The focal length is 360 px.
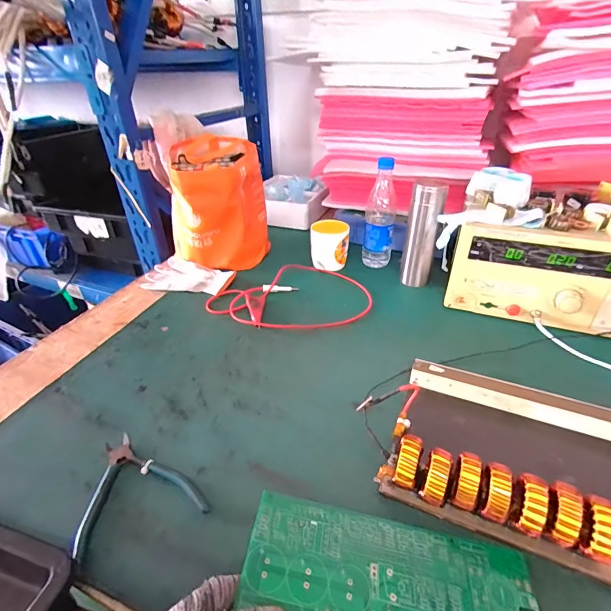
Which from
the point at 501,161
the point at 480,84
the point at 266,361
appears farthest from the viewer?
the point at 501,161

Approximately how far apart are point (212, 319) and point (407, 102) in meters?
0.63

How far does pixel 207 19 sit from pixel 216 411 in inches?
40.75

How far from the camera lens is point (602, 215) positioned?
567mm

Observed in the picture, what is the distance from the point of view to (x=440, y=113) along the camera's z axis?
2.582 feet

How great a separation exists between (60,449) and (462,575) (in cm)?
45.6

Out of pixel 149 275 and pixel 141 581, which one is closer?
pixel 141 581

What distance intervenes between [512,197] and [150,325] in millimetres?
676

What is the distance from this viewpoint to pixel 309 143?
1.17 m

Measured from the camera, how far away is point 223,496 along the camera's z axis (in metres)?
0.40

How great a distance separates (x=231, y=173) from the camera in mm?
678

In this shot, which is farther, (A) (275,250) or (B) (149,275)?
(A) (275,250)

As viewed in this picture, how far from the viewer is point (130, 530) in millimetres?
365

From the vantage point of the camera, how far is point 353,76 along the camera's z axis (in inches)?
32.99

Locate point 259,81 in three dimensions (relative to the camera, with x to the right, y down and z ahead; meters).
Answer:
(-0.140, -0.683, 1.102)

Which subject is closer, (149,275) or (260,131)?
(149,275)

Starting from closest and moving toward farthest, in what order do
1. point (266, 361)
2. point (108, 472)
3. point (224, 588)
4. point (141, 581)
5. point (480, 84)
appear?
1. point (224, 588)
2. point (141, 581)
3. point (108, 472)
4. point (266, 361)
5. point (480, 84)

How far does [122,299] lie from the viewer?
0.71 m

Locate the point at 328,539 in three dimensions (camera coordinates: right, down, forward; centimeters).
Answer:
(2.1, 21.3, 32.9)

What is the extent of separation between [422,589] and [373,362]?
0.30m

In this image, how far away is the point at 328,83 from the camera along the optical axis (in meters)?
0.84

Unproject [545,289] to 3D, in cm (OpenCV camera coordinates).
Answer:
(39.1, -2.6, 59.0)

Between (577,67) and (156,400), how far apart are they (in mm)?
890
